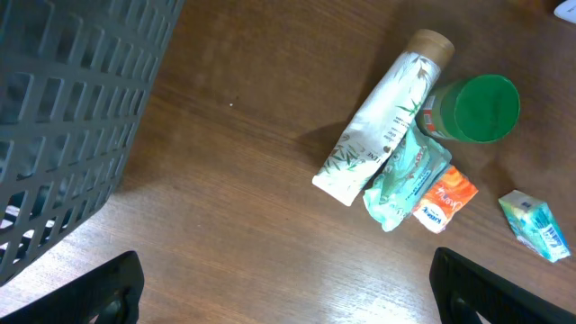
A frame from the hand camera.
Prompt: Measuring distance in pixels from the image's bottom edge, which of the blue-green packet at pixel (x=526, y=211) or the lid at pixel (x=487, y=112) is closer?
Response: the blue-green packet

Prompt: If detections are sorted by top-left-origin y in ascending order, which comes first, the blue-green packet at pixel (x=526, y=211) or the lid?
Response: the lid

